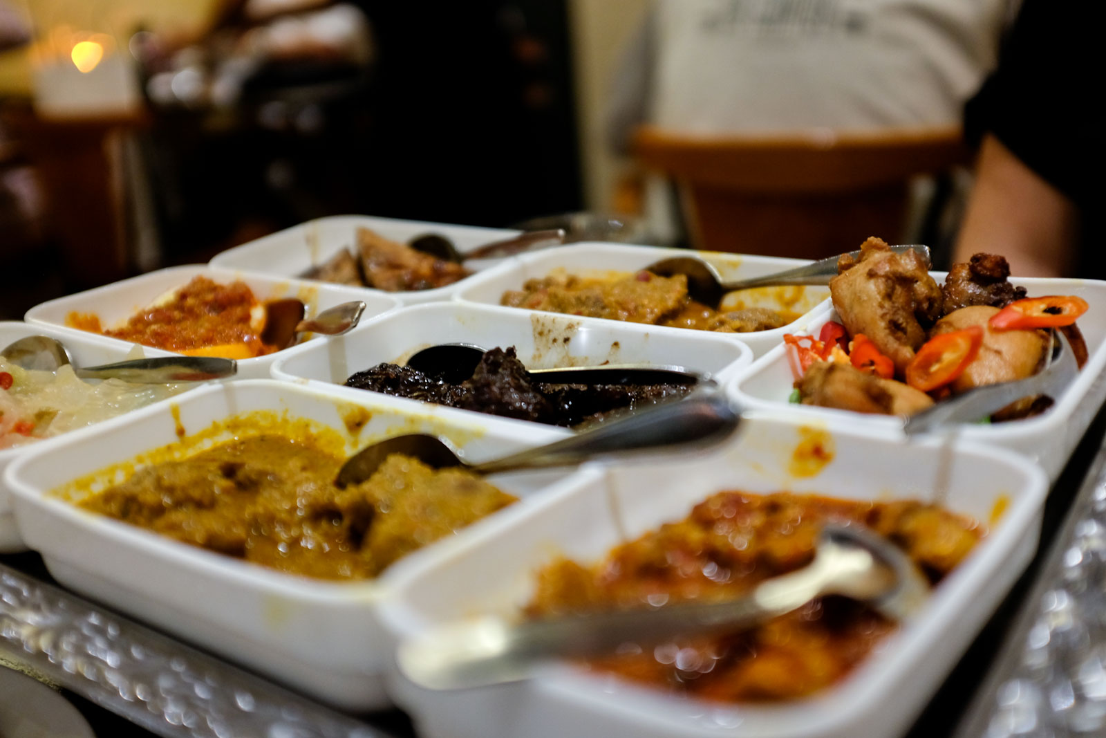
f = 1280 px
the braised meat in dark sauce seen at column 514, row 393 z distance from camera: 49.7 centimeters
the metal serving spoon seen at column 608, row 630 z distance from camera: 33.3 centimeters
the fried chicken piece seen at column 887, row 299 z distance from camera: 51.3 centimeters
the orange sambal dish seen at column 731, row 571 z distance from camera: 39.3 centimeters
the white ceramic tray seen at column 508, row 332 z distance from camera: 59.7 centimeters
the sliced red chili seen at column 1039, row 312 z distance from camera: 49.5 centimeters
